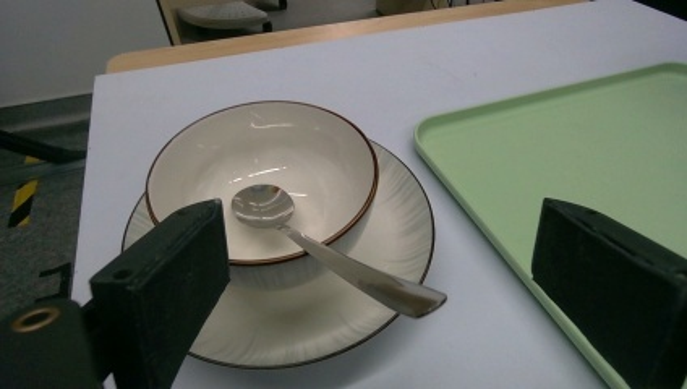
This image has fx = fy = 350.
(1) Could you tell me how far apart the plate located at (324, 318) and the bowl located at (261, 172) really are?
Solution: That's roughly 0.097 m.
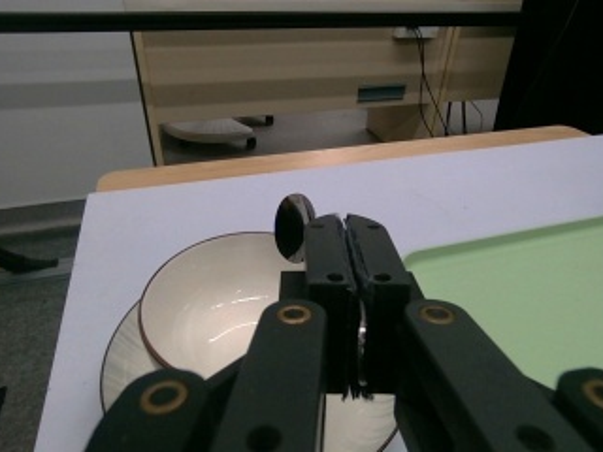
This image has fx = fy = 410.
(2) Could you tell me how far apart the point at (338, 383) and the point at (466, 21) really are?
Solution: That's roughly 1.523 m.
